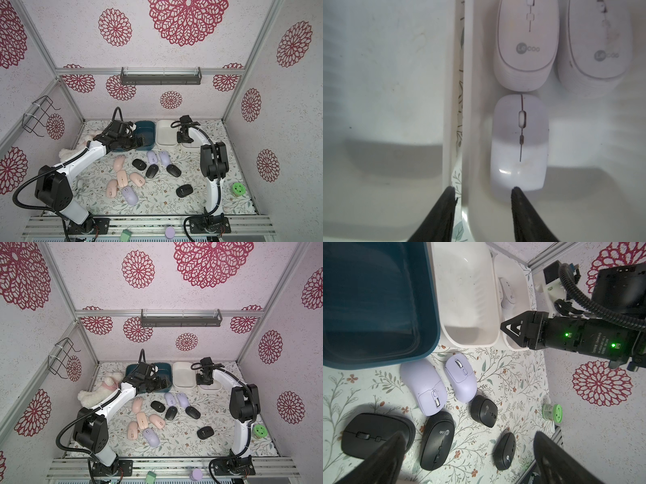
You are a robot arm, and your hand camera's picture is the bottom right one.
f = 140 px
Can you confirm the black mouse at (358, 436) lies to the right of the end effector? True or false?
False
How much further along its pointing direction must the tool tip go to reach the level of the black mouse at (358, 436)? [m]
Roughly 0.06 m.
